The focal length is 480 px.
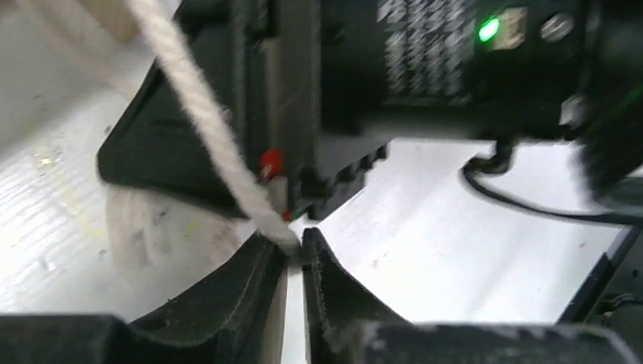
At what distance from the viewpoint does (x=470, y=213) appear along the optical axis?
0.964ft

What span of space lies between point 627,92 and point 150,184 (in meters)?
0.139

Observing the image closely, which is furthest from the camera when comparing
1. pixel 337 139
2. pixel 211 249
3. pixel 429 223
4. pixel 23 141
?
pixel 429 223

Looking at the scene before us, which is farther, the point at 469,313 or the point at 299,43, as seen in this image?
the point at 469,313

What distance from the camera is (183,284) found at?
0.690 feet

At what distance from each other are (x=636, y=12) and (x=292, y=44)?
0.072m

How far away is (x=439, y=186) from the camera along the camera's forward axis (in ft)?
0.937

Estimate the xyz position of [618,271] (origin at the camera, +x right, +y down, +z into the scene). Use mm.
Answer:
(213, 64, 345)

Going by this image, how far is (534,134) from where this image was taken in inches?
4.60

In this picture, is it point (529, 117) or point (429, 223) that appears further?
point (429, 223)

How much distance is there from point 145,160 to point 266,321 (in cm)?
7.8

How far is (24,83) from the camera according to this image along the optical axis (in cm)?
19.2

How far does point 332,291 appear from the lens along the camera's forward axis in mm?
90

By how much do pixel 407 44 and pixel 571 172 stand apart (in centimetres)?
28.0

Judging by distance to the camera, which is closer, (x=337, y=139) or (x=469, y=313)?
(x=337, y=139)

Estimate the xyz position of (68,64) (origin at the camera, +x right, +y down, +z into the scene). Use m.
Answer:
(-0.110, -0.051, 0.201)

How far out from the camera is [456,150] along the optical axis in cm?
29.6

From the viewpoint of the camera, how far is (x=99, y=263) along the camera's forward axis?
19.6 cm

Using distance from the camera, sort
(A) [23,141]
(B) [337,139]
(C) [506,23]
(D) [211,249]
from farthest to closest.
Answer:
(D) [211,249]
(A) [23,141]
(B) [337,139]
(C) [506,23]

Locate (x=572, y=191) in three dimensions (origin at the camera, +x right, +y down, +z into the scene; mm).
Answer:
(177, 7, 341)

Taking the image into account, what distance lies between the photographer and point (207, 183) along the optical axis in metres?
0.146

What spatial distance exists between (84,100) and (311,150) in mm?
135

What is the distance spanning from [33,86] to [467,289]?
0.817 feet
